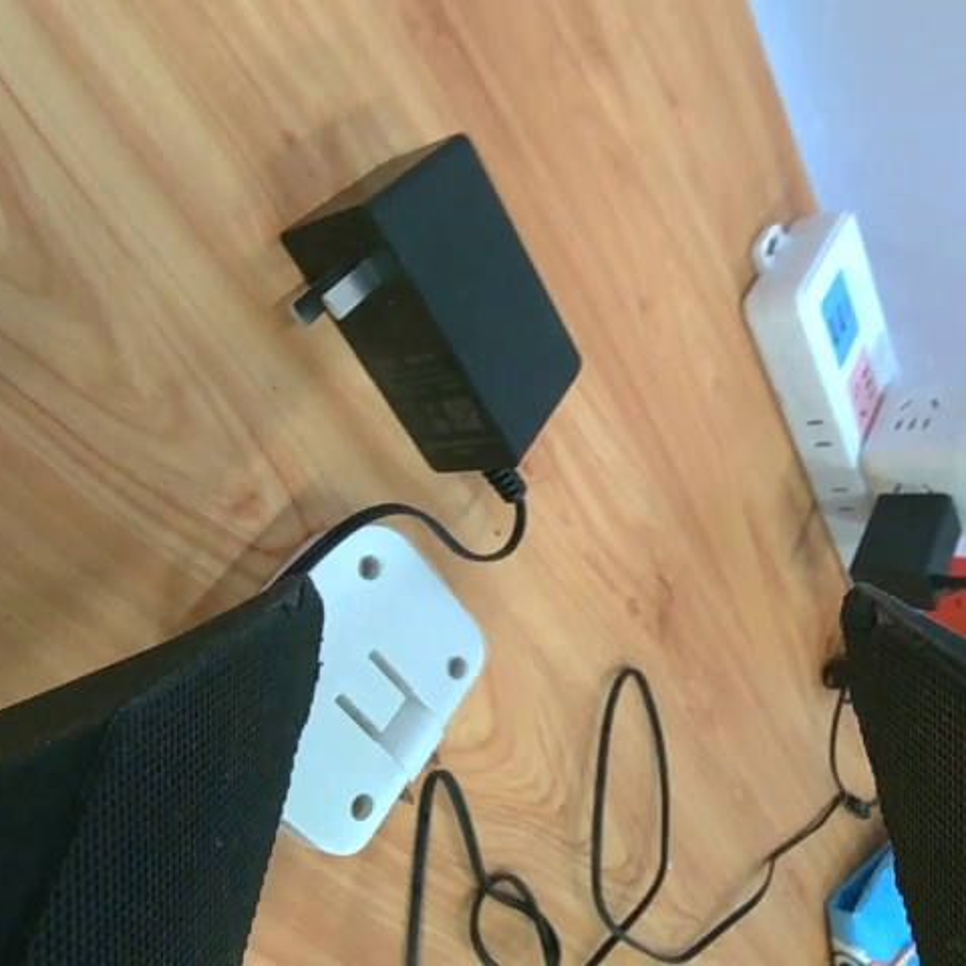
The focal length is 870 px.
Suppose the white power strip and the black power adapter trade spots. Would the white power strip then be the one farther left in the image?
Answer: yes
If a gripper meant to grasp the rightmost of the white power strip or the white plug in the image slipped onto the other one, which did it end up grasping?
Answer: the white plug
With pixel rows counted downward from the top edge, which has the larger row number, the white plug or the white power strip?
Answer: the white plug
